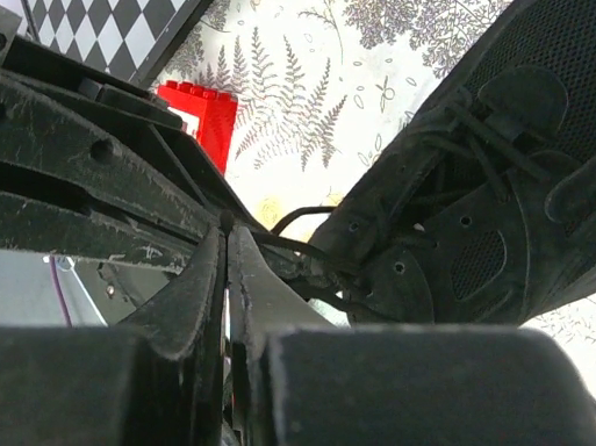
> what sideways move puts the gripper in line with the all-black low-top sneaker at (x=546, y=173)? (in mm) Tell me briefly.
Roughly 112 mm to the right.
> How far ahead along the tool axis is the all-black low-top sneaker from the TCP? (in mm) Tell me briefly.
31 mm or so.
